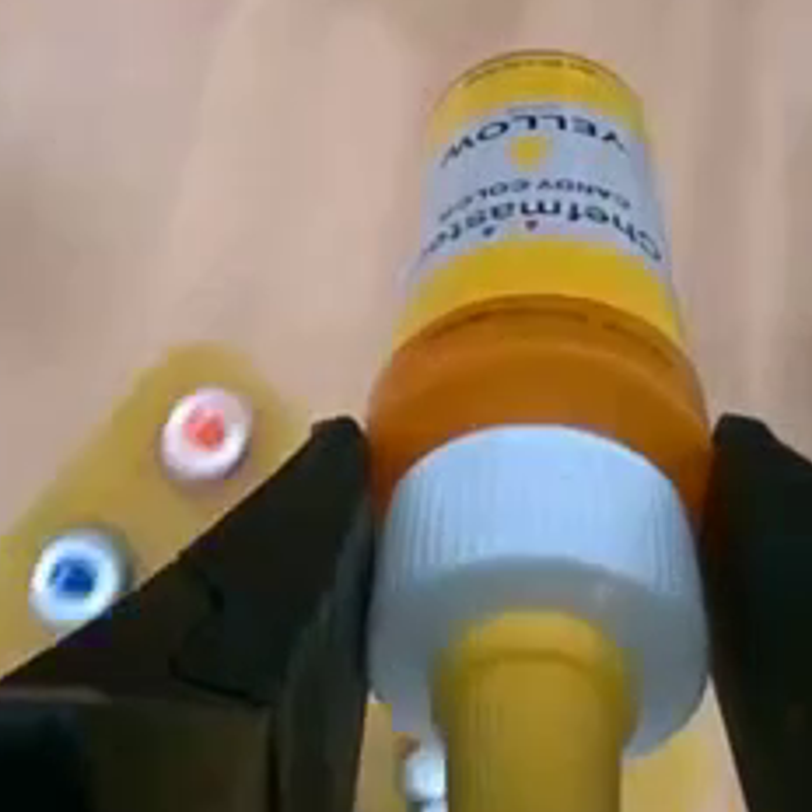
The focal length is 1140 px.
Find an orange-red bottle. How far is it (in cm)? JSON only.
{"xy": [537, 404], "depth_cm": 9.6}
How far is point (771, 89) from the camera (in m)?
0.581
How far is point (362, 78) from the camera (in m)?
0.543
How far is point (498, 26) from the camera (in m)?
0.564
